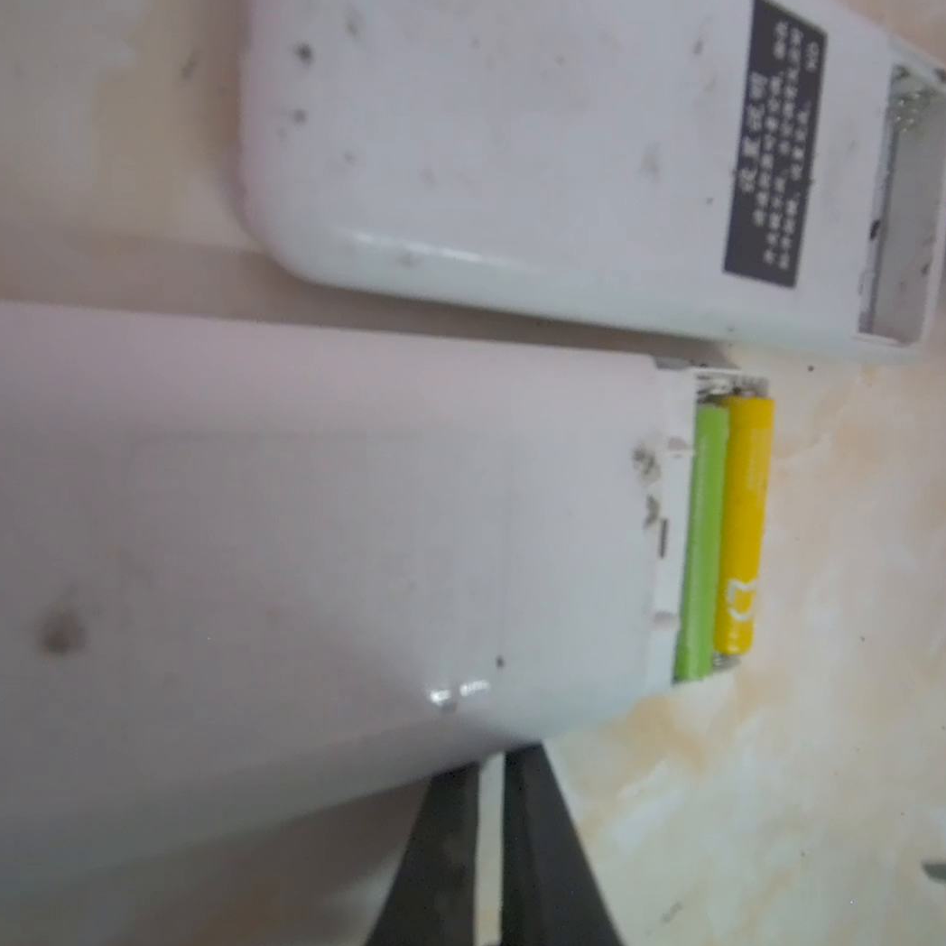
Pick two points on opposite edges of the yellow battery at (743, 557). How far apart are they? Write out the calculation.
Actual size ≈ 4.0 cm
Edges: (740, 653), (748, 398)
Size in the image = √((748 − 740)² + (653 − 398)²) = 255 px
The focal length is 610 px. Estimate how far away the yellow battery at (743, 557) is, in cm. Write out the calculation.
Depth = focal length × actual size / size in the image = 610 × 4.0 / 255 = 9.6 cm
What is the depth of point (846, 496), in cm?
14.2
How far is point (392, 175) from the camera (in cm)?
6.7
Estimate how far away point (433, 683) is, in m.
0.074
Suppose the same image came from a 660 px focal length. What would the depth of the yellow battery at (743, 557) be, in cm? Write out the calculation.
Depth = focal length × actual size / size in the image = 660 × 4.0 / 255 = 10.4 cm
